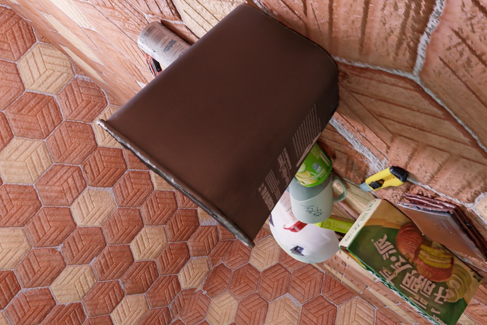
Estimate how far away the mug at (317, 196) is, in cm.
91.7
